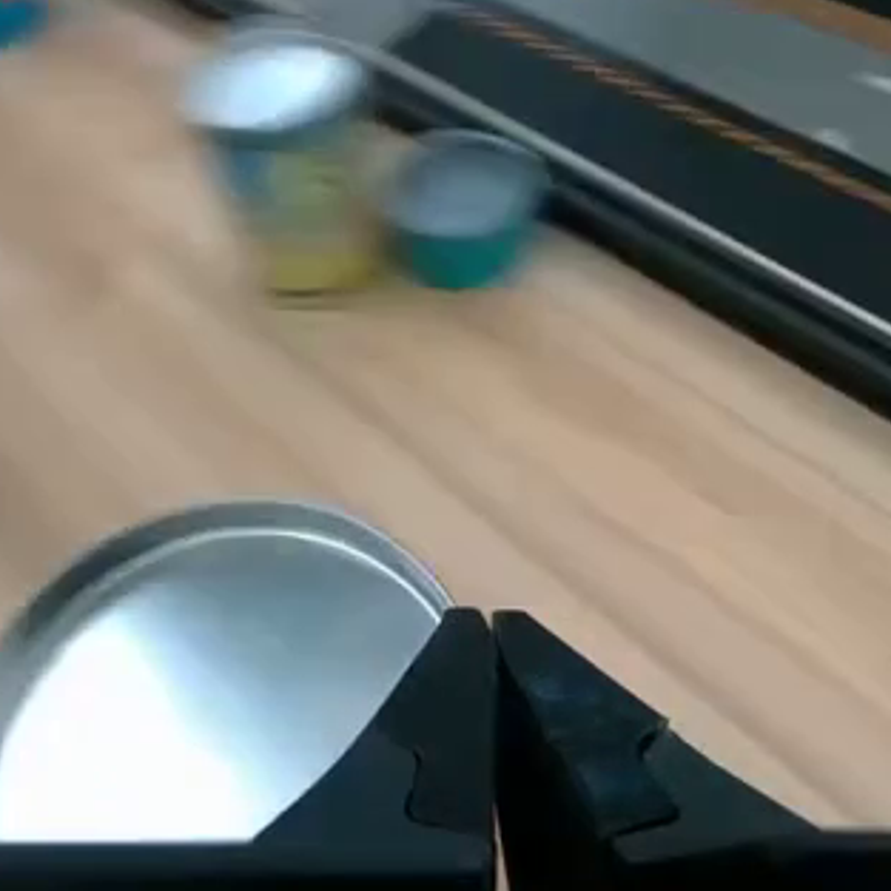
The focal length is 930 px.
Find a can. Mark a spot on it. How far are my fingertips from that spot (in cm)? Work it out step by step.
Where the fingertips would meet: at (498, 642), depth ≈ 10.9 cm
Can: at (277, 95), depth ≈ 34.4 cm
Forward = object depth - fingertip depth = 34.4 - 10.9 = 23.5 cm
Right of the fingertips ≈ -6.0 cm
Down from the fingertips ≈ -16.4 cm
Total distance = sqrt(forward^2 + right^2 + down^2) = sqrt(23.5^2 + (-6.0)^2 + (-16.4)^2) = 29.3 cm
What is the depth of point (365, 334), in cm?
40.6
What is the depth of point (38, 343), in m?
0.430
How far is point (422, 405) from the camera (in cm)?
38.3
